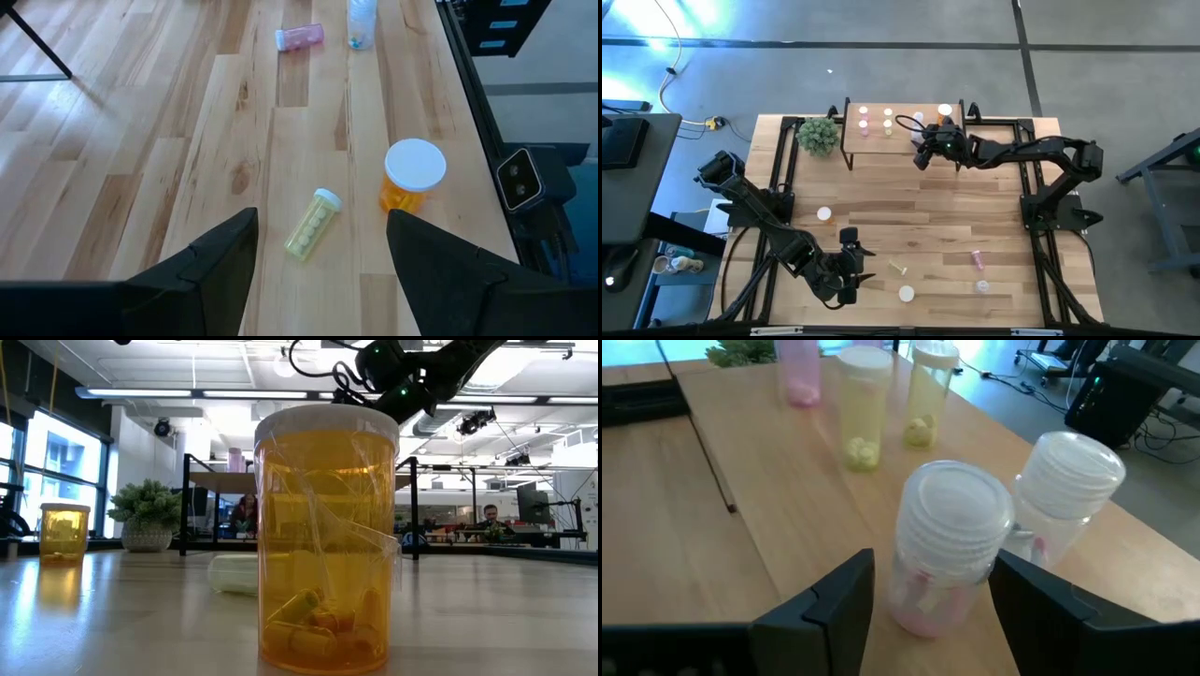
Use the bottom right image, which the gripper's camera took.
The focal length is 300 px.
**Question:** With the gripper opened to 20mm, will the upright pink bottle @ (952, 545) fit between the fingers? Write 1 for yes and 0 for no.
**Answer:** 0

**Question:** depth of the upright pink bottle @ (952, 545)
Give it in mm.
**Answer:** 83mm

